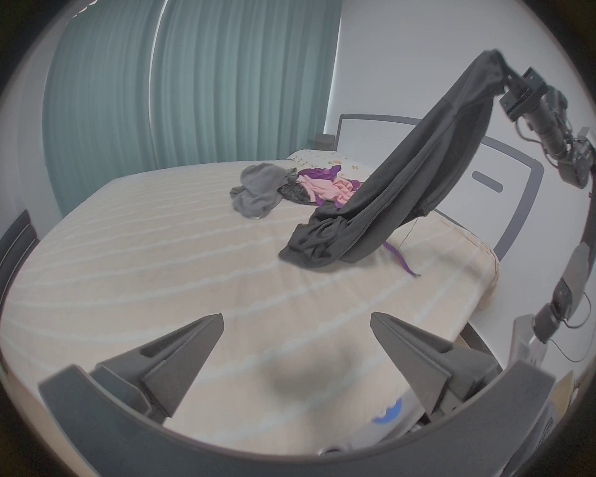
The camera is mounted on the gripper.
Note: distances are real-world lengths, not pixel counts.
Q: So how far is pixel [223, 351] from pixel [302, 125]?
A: About 187.1 cm.
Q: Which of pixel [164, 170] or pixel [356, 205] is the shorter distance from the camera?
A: Pixel [356, 205].
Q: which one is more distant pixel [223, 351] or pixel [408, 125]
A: Pixel [408, 125].
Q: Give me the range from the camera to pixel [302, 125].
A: About 147.4 cm.
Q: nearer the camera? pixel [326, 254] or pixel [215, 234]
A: Pixel [326, 254].
